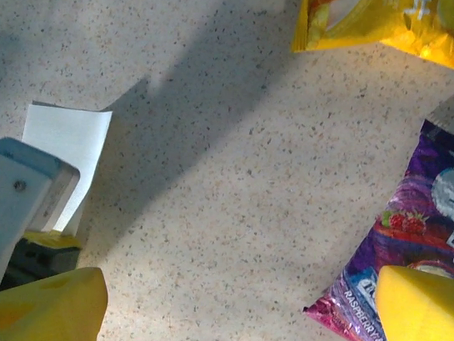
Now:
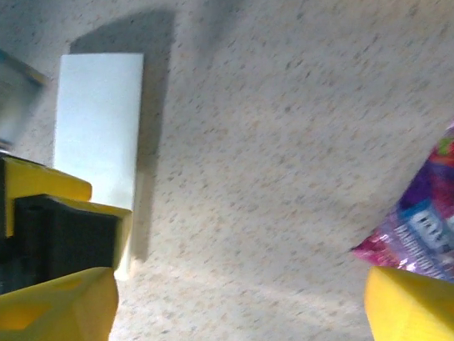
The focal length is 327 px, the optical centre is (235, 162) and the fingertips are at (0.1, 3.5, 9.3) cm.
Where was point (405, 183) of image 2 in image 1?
[353, 247]
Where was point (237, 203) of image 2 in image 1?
[197, 260]
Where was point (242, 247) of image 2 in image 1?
[200, 303]
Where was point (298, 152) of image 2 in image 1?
[258, 212]
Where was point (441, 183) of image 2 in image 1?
[384, 252]
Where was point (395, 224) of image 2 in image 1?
[344, 288]
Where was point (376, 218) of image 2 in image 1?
[327, 278]
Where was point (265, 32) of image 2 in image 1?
[231, 98]
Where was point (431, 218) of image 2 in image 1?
[374, 285]
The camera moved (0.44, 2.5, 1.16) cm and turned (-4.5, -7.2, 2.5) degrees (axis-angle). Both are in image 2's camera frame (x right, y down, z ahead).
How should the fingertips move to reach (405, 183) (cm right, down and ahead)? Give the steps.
In image 1: (353, 247)
Lens distortion: small
Corrected for the turn = (353, 247) rotated by (4.5, 7.2, -2.5) degrees = (403, 218)
Disparity in y = 218 - 183 = 35 px
Pixels from centre = 218 - 162 = 56 px
Depth = (focal length * move down - pixels from centre * move ahead) / disparity = (327 * 2.5 - 56 * 1.16) / 35 = (817.5 - 64.96) / 35 = 752.54 / 35 = 21.5 cm
Right of the camera = (x - centre x) * depth / focal length = (405 - 235) * 21.5 / 327 = 11.2 cm
Down from the camera = (y - centre y) * depth / focal length = (183 - 162) * 21.5 / 327 = 1.4 cm
Offset = (right, down, depth) - fingertips = (11.2, 1.4, 21.5) - (0.1, 3.5, 9.3) = (11.1, -2.1, 12.2) cm
If I closed now, would that point be between the fingertips? no
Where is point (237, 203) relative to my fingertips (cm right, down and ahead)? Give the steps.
In image 1: (197, 260)
Lens distortion: small
Corrected for the turn = (197, 260) rotated by (4.5, 7.2, -2.5) degrees = (242, 233)
Disparity in y = 233 - 203 = 30 px
Pixels from centre = 233 - 162 = 71 px
Depth = (focal length * move down - pixels from centre * move ahead) / disparity = (327 * 2.5 - 71 * 1.16) / 30 = (817.5 - 82.36) / 30 = 735.14 / 30 = 24.5 cm
Right of the camera = (x - centre x) * depth / focal length = (237 - 235) * 24.5 / 327 = 0.1 cm
Down from the camera = (y - centre y) * depth / focal length = (203 - 162) * 24.5 / 327 = 3.1 cm
Offset = (right, down, depth) - fingertips = (0.1, 3.1, 24.5) - (0.1, 3.5, 9.3) = (0.0, -0.4, 15.2) cm
If I closed now, would that point be between the fingertips? no
